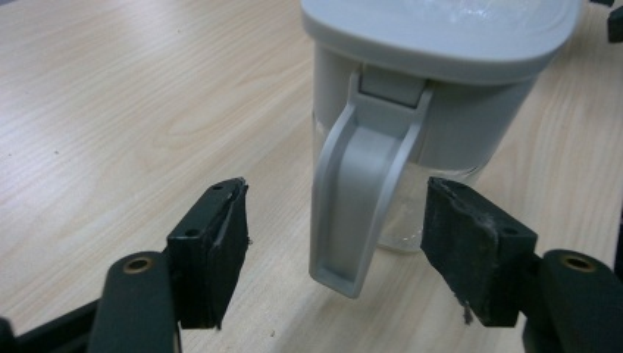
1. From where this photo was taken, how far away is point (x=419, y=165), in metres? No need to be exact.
0.09 metres
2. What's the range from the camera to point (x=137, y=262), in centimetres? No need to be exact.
7 centimetres
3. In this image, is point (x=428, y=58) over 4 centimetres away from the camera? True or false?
true
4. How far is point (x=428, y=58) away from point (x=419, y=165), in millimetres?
29 millimetres
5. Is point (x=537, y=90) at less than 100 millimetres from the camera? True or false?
false
